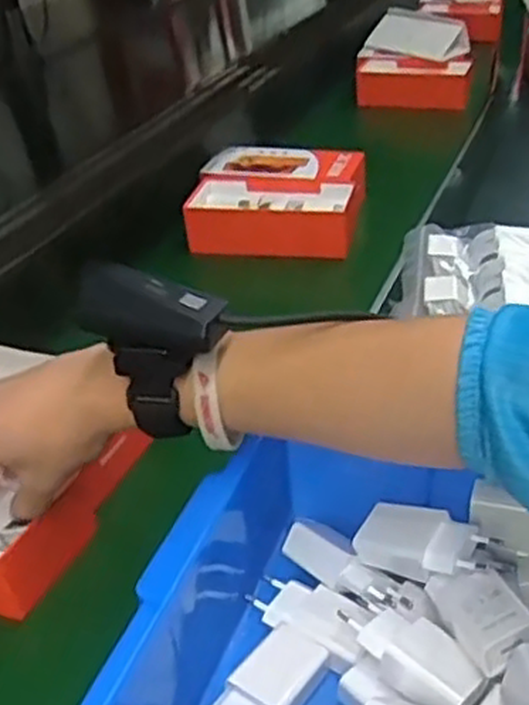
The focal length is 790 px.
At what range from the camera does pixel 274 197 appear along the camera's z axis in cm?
90.3

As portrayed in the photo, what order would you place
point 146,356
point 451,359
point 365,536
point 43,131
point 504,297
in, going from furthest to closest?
point 43,131 → point 504,297 → point 365,536 → point 146,356 → point 451,359

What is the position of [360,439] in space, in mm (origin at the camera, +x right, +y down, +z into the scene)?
(49, 44, 397)

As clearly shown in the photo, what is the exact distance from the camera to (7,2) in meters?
1.539

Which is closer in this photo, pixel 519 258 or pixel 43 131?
pixel 519 258

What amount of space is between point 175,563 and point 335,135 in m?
1.333

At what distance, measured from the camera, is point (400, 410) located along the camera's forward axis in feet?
1.265

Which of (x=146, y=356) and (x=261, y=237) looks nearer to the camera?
(x=146, y=356)

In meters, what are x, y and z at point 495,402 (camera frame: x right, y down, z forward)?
(0.101, 0.022, 0.338)

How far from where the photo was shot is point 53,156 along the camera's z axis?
1.710 meters

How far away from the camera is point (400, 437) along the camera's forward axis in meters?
0.392

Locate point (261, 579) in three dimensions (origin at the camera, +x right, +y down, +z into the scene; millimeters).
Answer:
(-2, 136, 466)

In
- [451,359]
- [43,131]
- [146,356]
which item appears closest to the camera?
[451,359]

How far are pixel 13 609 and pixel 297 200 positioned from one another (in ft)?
1.795

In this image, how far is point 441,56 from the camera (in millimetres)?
1293

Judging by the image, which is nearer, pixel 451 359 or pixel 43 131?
pixel 451 359

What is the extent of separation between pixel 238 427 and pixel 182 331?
0.068 meters

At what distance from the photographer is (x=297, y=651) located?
418mm

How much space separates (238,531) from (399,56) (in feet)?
3.385

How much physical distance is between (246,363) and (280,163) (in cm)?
59.3

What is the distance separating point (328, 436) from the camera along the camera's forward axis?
404mm

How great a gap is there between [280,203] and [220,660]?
56.0 cm

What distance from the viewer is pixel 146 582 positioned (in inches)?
14.71
